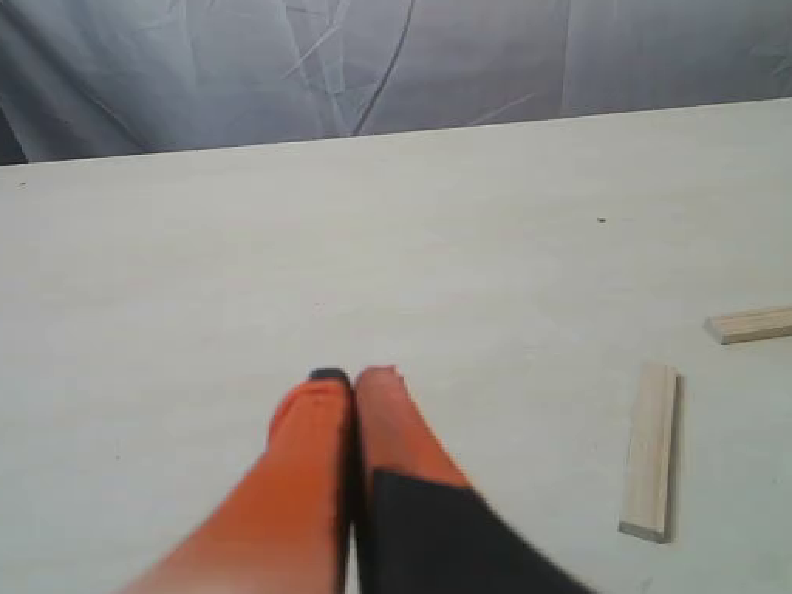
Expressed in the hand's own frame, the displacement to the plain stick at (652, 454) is 14.2 cm right, 15.9 cm down and 20.0 cm forward.
